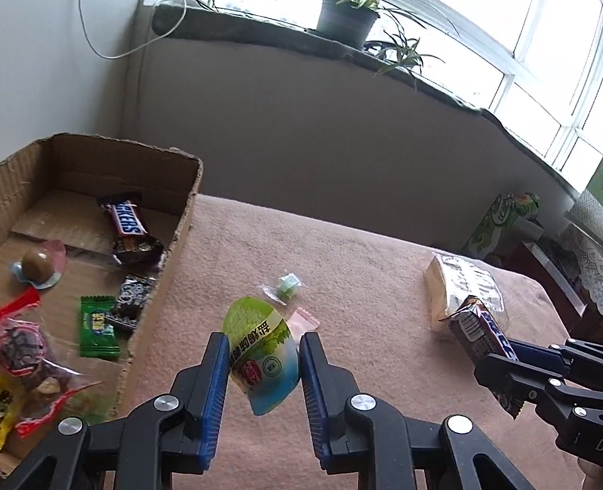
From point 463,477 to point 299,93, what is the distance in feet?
2.408

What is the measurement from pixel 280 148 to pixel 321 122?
114 mm

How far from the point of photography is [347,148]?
0.770 metres

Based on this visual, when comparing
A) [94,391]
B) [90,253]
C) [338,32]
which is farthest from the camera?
[338,32]

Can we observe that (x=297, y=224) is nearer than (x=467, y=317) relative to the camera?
No

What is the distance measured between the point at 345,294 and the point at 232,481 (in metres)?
0.189

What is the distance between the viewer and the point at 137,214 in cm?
23.7

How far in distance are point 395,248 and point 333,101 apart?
0.454 meters

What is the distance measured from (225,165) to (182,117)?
6.34 inches

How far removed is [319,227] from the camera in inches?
14.18

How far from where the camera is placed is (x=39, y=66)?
0.843ft

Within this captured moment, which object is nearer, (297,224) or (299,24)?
(297,224)

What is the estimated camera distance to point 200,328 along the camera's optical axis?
0.691ft

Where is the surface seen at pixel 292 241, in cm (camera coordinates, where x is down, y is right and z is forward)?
(-0.4, -0.9, 32.2)

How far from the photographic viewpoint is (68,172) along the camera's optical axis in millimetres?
252

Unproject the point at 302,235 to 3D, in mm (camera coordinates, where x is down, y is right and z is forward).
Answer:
(-10, 1, 335)

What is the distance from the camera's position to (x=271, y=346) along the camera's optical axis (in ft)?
0.362

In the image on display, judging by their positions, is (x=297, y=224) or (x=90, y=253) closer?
(x=90, y=253)

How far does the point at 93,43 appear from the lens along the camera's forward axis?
14.83 inches

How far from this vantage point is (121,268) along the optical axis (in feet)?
0.709

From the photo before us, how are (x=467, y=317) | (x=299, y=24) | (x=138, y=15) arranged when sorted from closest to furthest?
(x=467, y=317) → (x=138, y=15) → (x=299, y=24)

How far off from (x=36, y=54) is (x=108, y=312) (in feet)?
1.137

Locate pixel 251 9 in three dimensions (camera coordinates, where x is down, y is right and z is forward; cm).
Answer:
(-104.1, -18.5, 113.4)
